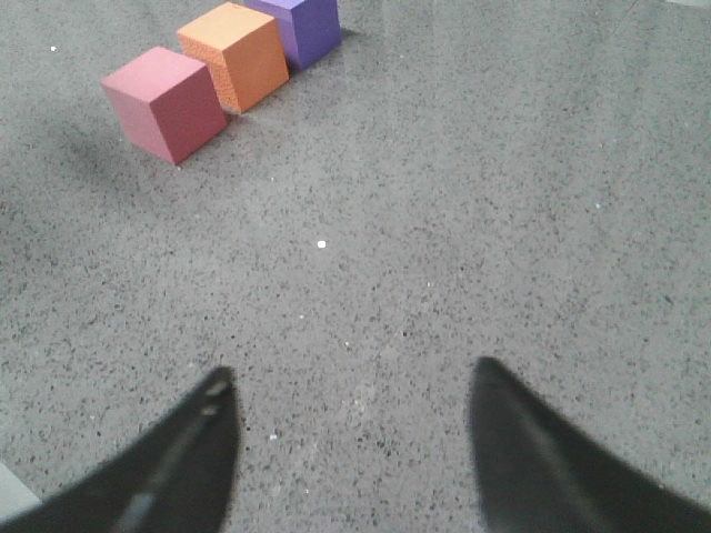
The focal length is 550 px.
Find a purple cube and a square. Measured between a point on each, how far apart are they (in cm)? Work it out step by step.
Purple cube: at (309, 28), depth ≈ 49.5 cm
Square: at (161, 94), depth ≈ 40.1 cm
Offset across the image ≈ 13.3 cm
Depth offset = 49.5 - 40.1 = 9.4 cm
Straight-line distance = sqrt(offset across the image^2 + depth offset^2) = sqrt(13.3^2 + 9.4^2) = 16.3 cm
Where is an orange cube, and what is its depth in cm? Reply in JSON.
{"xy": [233, 38], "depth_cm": 44.2}
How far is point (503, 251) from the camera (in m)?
0.354
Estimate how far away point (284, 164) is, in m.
0.429
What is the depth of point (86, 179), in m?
0.439
